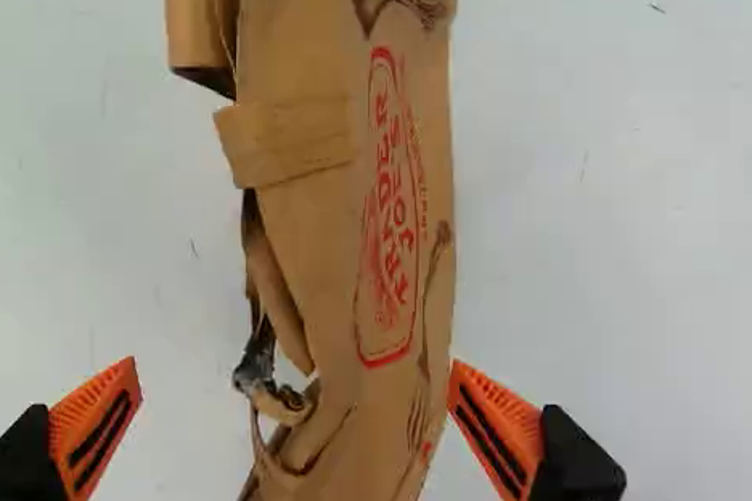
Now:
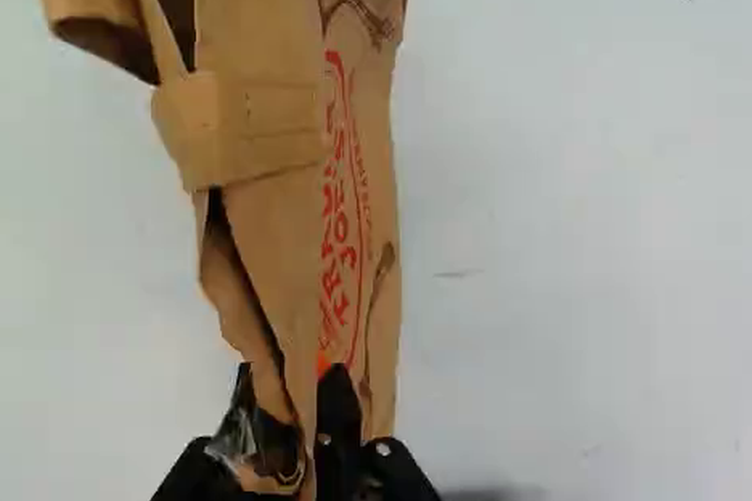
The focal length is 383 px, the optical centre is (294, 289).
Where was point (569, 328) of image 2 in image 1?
[575, 388]
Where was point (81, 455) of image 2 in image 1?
out of view
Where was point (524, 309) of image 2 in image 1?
[519, 373]
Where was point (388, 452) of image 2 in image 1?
on the gripper
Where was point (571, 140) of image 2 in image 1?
[540, 190]
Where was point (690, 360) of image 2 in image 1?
[725, 406]
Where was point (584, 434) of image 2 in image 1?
hidden
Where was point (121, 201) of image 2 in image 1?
[67, 314]
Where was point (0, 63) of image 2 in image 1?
out of view
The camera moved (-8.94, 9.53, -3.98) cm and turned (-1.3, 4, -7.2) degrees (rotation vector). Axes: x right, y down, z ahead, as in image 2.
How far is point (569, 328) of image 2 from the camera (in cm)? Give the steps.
Match in image 1: (575, 388)
Lens distortion: small
Corrected for the turn = (575, 388) rotated by (1.3, -4, 7.2) degrees = (521, 406)
Shift in y = 406 - 328 = 78 px
Pixels from centre = 406 - 289 = 117 px
Depth = (focal length × move down - pixels from centre × move ahead) / shift = (383 × 9.53 - 117 × (-3.98)) / 78 = (3649.99 - (-465.66)) / 78 = 4115.65 / 78 = 52.8 cm
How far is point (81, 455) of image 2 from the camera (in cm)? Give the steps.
Match in image 1: out of view, so can't triangulate
Depth ≈ 63.1 cm
